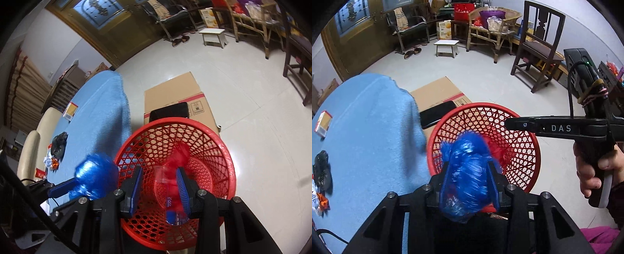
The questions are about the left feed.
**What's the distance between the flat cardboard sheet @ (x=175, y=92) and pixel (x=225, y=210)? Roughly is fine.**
431 millimeters

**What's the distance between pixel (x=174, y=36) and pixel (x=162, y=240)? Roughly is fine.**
2562 millimeters

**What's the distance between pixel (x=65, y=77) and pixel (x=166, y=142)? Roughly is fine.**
2282 millimeters

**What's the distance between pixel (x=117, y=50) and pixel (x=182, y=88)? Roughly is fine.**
2465 millimeters

